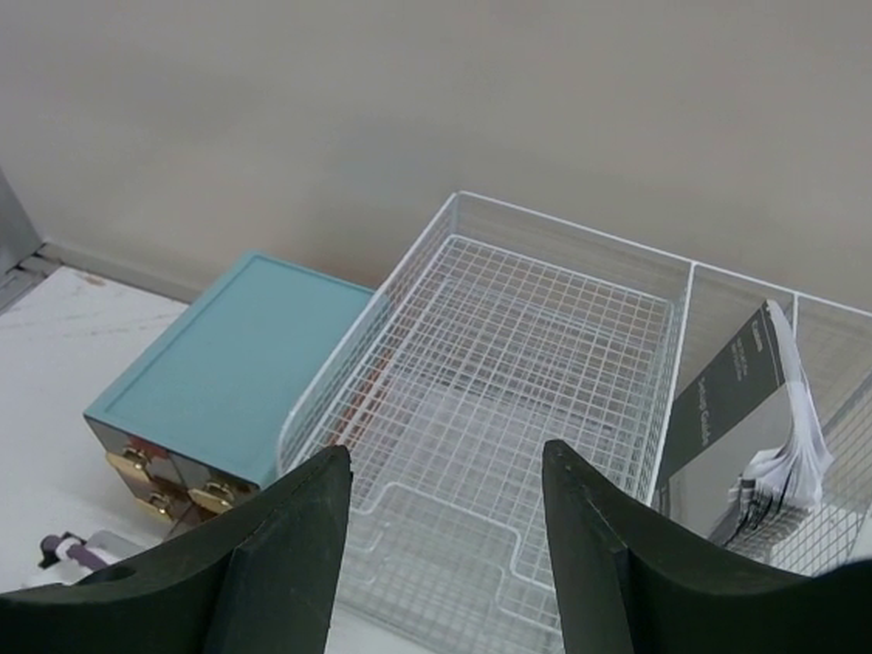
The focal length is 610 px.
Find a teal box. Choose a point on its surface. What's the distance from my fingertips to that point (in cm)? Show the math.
Where the fingertips would meet: at (446, 455), depth ~ 14.9 cm
Teal box: at (191, 419), depth ~ 48.5 cm
Forward = object depth - fingertip depth = 48.5 - 14.9 = 33.6 cm
Right of the fingertips ~ -21.5 cm
Down from the fingertips ~ 1.5 cm
Total distance = sqrt(forward**2 + right**2 + down**2) = sqrt(33.6**2 + (-21.5)**2 + 1.5**2) = 39.9 cm
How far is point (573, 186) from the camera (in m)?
0.513
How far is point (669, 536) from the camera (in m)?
0.086
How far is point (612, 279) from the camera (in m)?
0.560
